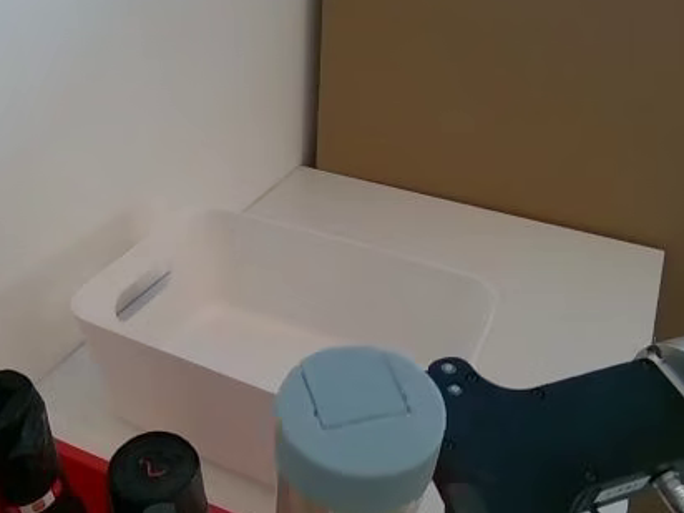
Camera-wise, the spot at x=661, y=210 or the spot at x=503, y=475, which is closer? The spot at x=503, y=475
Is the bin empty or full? Empty
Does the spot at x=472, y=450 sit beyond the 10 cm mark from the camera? Yes
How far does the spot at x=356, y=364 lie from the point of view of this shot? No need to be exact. About 19 cm
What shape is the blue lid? The blue lid is round.
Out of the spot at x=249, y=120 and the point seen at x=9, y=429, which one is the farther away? The spot at x=249, y=120
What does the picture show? A robot gripper is by a container with a light blue lid, in front of an empty white bin on a white surface, with dark-capped items in the lower left corner.
